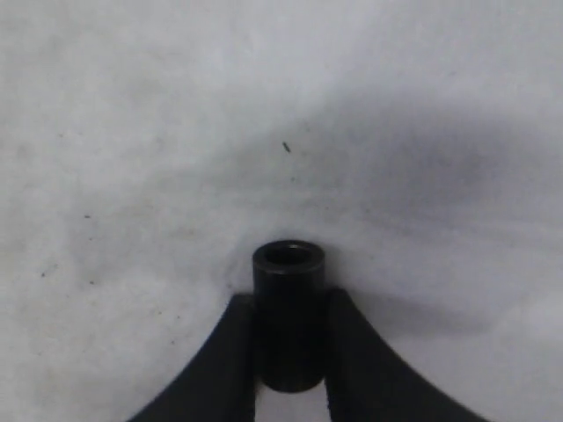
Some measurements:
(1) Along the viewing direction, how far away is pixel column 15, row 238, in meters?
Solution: 0.100 m.
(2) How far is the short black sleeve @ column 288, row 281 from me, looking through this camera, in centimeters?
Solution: 9.6 cm.
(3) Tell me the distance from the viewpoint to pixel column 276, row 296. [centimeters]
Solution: 9.8 cm.
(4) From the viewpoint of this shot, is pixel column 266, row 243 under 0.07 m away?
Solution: Nope.
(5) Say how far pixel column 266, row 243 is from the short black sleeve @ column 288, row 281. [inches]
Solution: 0.5 in.
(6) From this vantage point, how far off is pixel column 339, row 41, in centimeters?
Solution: 8.9 cm.
